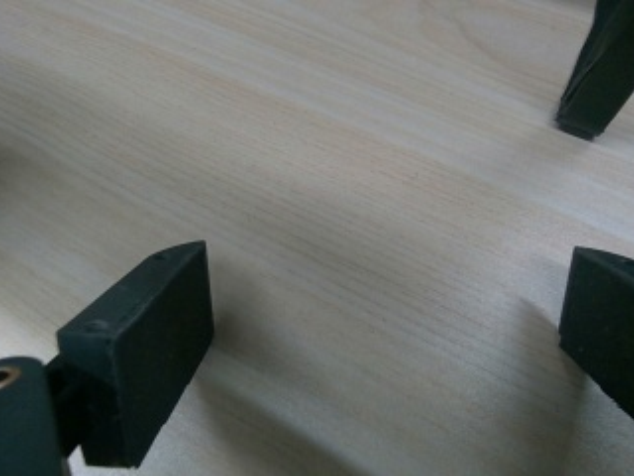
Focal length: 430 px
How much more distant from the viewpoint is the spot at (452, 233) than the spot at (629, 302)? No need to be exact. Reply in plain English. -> By about 0.07 m.
